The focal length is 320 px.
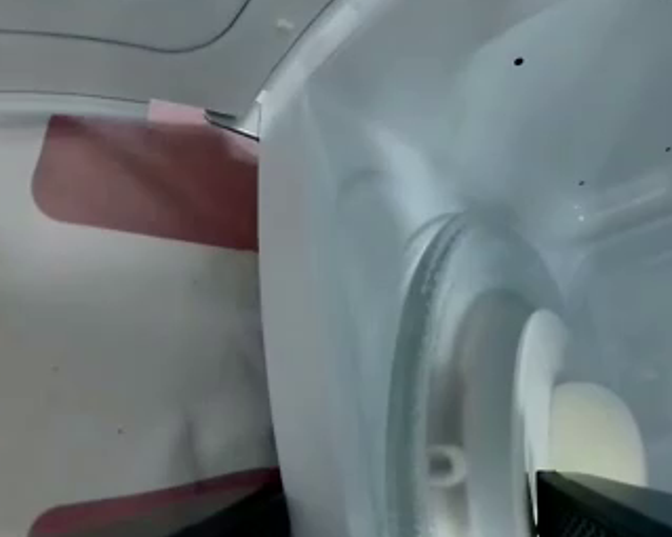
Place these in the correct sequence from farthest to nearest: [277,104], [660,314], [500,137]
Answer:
[660,314]
[500,137]
[277,104]

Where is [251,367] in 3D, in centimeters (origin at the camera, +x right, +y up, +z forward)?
(-2.9, -3.2, 10.4)

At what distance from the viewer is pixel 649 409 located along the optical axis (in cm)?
16.0

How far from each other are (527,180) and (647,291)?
0.152m

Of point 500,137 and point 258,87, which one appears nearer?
point 258,87

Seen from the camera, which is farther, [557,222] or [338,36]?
[557,222]

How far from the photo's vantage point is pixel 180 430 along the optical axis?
8.4 centimetres

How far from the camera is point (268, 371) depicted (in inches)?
3.33

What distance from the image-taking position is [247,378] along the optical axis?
10.2 centimetres

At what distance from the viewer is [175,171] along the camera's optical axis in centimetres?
11.5

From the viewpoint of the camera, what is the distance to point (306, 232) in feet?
0.271

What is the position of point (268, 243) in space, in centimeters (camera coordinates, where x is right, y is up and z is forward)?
(-1.9, 0.7, 9.4)

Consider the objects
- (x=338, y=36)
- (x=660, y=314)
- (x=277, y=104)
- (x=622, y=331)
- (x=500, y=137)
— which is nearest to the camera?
(x=338, y=36)

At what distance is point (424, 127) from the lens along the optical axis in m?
0.123

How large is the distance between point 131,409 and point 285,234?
6.5 centimetres

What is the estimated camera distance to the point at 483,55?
97 millimetres

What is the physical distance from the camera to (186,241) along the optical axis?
10.9cm

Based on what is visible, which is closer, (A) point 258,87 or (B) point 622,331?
(A) point 258,87

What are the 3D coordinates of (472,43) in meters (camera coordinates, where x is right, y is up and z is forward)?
(0.041, 0.078, 0.092)

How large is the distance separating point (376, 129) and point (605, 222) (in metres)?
0.212

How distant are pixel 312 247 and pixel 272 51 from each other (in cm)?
6.7

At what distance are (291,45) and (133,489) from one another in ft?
0.441

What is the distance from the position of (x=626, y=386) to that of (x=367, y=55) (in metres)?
0.292
